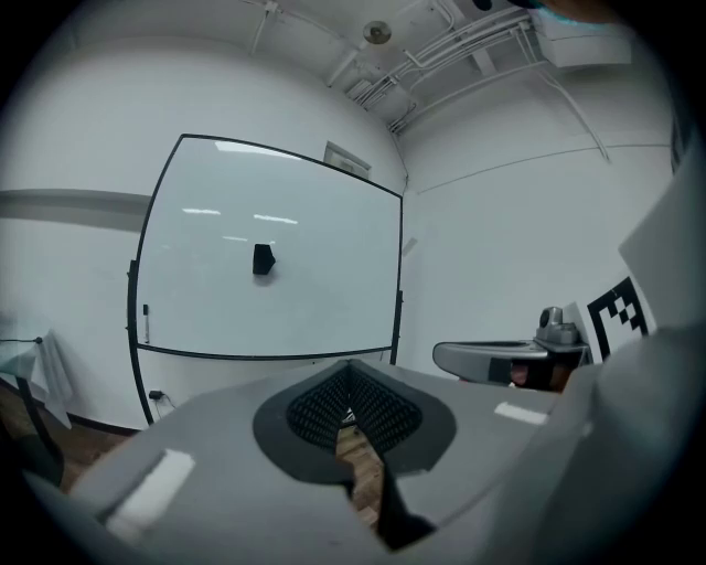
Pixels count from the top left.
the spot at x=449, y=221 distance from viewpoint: 125.5 cm
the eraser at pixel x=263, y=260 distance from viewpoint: 54.8 cm
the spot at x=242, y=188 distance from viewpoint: 53.7 cm
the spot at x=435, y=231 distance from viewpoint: 135.3 cm
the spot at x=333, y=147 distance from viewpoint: 111.7 cm
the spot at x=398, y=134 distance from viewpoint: 162.3 cm
